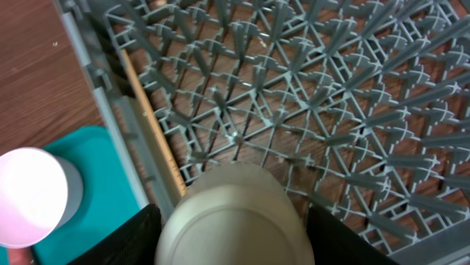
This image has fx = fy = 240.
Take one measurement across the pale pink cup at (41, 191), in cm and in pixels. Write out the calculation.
Physical size ≈ 10.9 cm
Edge pixels: (41, 149), (41, 239)
Size in pixels = 239 - 149 = 90 px
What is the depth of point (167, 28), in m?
0.319
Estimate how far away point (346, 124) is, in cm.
30.8
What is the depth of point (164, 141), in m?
0.309
